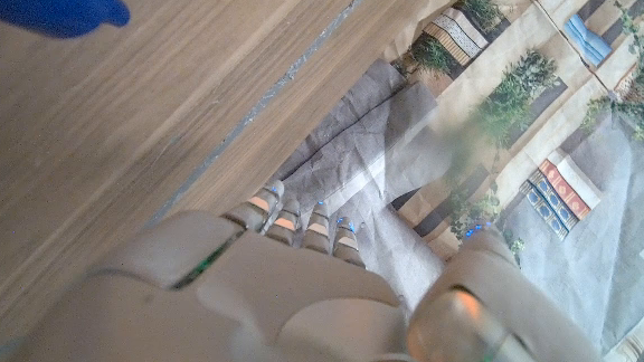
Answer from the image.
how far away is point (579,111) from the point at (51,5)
My estimate is 31.5 inches.
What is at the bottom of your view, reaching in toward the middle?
A grey robot hand
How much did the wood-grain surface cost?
I can't tell that from the picture.
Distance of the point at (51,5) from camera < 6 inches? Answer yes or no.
Yes
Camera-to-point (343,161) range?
It's about 20.6 inches away.
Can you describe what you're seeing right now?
A grey robot hand is in front of a wood-grain surface and a creased grey fabric or sheet printed with shelves, green plants and folded textiles, with part of something blue in the top left corner.
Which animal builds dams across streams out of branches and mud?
The beaver
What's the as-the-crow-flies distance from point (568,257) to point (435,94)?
Estimated: 16.8 inches.
